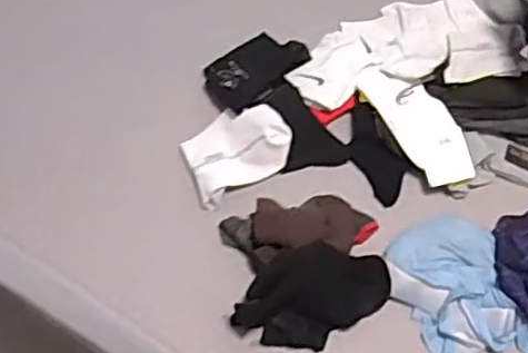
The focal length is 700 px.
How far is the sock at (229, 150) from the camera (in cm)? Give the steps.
Endpoints: (192, 176), (287, 124)
Actual span ≈ 14.4 cm
Apparent span = sqrt((287 - 192)^2 + (176 - 124)^2) = 108 px
Depth = focal length * actual span / apparent span = 700 * 14.4 / 108 = 93.3 cm
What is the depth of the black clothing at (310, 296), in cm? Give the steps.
Endpoints: (260, 342), (382, 258)
Actual span ≈ 18.2 cm
Apparent span = sqrt((382 - 260)^2 + (342 - 258)^2) = 148 px
Depth = focal length * actual span / apparent span = 700 * 18.2 / 148 = 86.1 cm
